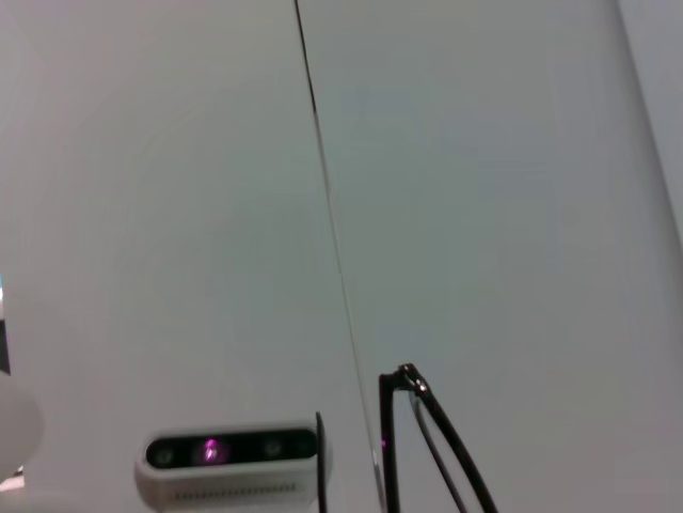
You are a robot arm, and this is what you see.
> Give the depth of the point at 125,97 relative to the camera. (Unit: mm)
797 millimeters.
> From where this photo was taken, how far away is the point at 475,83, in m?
0.790 meters.
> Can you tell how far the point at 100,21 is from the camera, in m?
0.812 meters.
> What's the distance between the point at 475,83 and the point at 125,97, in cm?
42.7 centimeters.
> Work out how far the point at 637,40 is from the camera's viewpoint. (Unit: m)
0.754 meters.
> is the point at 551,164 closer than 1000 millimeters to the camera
Yes.
